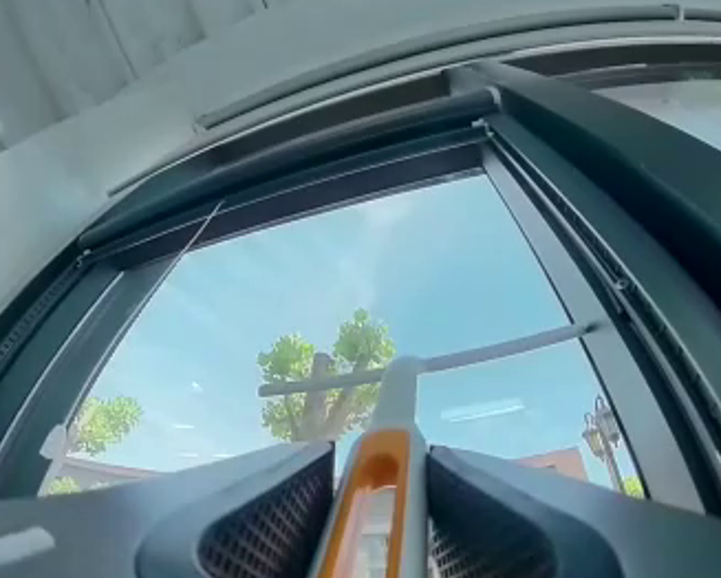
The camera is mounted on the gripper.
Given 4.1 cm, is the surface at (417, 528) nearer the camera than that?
No
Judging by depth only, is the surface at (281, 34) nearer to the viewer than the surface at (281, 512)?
No
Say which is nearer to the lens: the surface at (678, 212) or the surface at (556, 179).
The surface at (678, 212)
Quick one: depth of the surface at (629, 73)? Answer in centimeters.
79.6 cm
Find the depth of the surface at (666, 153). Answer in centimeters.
16.2 cm
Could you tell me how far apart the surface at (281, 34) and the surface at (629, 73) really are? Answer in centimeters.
121.6 cm
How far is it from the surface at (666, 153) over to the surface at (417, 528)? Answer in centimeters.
26.0 cm
